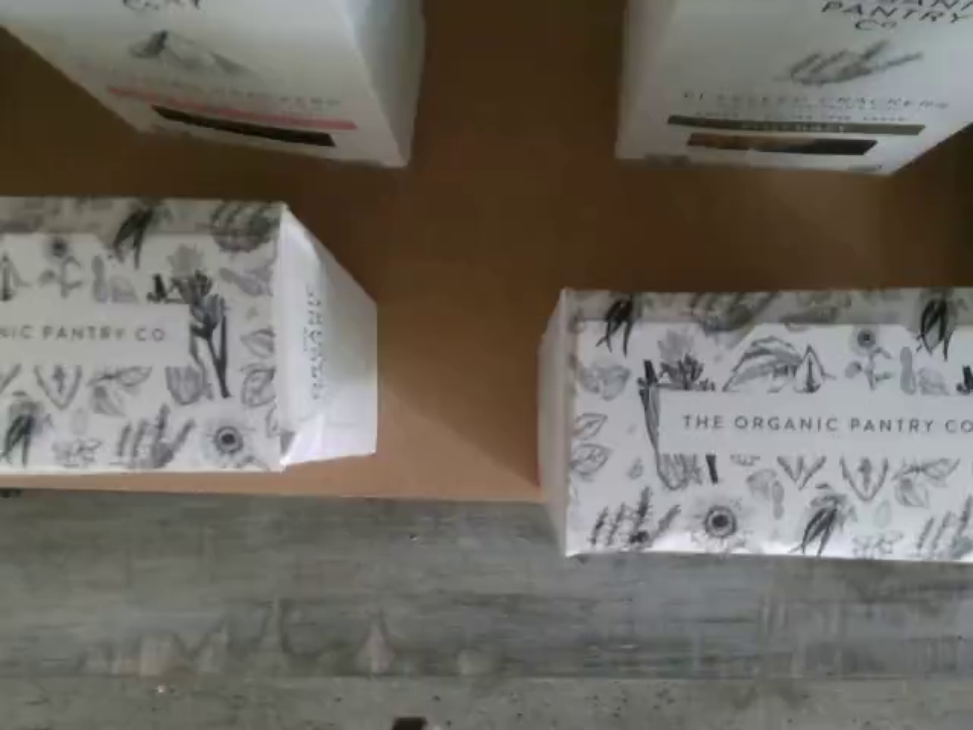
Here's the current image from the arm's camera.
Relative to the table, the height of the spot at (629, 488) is eighteen centimetres.
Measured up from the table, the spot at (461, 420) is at zero centimetres.
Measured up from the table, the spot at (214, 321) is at nineteen centimetres.
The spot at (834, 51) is twelve centimetres above the table.
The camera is forty centimetres above the table.
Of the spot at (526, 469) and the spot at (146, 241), the spot at (146, 241) is higher.
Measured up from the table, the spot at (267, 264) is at nineteen centimetres.
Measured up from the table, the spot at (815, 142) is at four centimetres.
